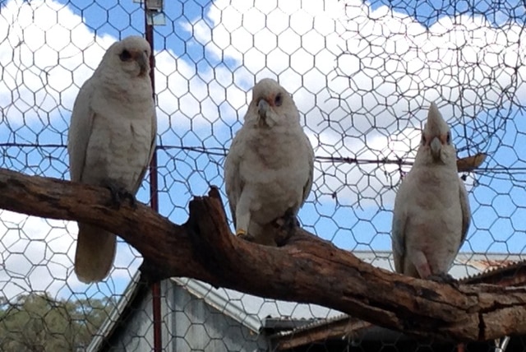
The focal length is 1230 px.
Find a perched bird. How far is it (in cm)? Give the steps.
Position in the image: (112, 142)
Opposite edges: (89, 280), (131, 36)
Size in pixels = sqrt((131 - 89)^2 + (280 - 36)^2) = 248 px
Actual size: about 36.0 cm
Distance = focal length * actual size / size in pixels = 1230 * 36.0 / 248 = 178.5 cm
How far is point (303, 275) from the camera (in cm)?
160.8
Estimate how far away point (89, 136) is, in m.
1.78
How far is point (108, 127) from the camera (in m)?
1.76
